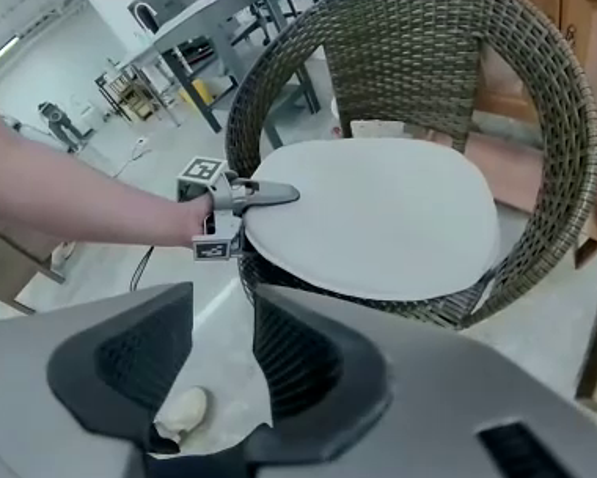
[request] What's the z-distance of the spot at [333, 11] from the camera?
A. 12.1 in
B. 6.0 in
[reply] A.
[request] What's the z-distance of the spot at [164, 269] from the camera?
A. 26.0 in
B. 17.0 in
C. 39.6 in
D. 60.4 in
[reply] C.
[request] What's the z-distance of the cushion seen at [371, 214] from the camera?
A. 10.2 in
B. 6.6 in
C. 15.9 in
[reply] C.
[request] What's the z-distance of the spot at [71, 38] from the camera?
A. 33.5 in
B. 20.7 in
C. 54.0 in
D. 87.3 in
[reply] D.
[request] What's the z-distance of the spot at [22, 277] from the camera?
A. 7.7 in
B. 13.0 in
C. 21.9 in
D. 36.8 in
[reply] D.
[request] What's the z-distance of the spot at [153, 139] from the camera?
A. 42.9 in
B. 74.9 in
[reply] B.
